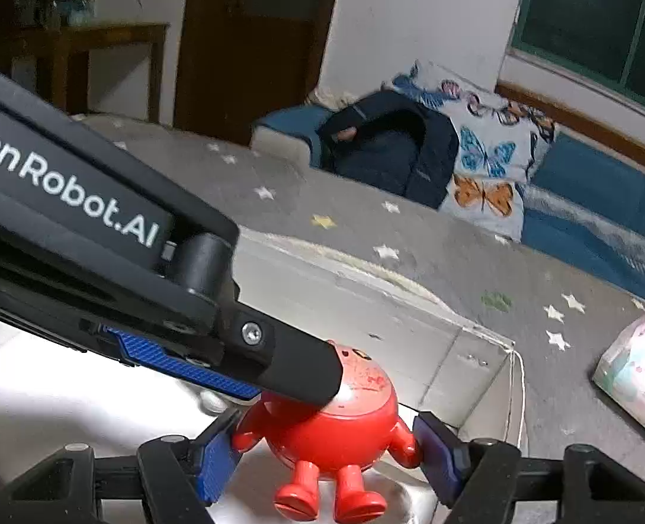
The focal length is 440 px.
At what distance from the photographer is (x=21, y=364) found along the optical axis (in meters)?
0.215

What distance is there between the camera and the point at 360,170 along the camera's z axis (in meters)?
1.285

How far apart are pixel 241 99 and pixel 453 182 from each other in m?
1.418

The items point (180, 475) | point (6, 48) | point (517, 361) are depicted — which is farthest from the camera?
point (6, 48)

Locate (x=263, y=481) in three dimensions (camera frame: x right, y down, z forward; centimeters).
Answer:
(-2.9, 10.4, 19.0)

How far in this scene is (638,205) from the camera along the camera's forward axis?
147.5 centimetres

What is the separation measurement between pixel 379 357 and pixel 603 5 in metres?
2.635

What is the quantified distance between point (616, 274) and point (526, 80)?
3.772 ft

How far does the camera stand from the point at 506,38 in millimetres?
1596

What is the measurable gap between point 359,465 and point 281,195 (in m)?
0.394

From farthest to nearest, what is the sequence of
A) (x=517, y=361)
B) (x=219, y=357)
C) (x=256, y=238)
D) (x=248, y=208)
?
(x=248, y=208) → (x=256, y=238) → (x=517, y=361) → (x=219, y=357)

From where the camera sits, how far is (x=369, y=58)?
1847 mm

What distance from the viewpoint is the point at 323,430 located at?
0.122 m

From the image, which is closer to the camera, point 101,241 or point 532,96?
point 101,241

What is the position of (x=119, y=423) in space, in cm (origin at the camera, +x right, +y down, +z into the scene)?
(-10.6, 8.1, 20.0)

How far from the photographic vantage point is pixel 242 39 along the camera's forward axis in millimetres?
2192

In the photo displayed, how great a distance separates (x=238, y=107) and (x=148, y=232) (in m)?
2.499

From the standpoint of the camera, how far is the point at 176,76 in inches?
88.31

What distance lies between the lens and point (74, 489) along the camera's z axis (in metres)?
0.062

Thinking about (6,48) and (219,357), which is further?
(6,48)

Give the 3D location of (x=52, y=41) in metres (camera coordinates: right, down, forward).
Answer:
(-1.256, -1.084, 1.597)

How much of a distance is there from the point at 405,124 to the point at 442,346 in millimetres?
1111
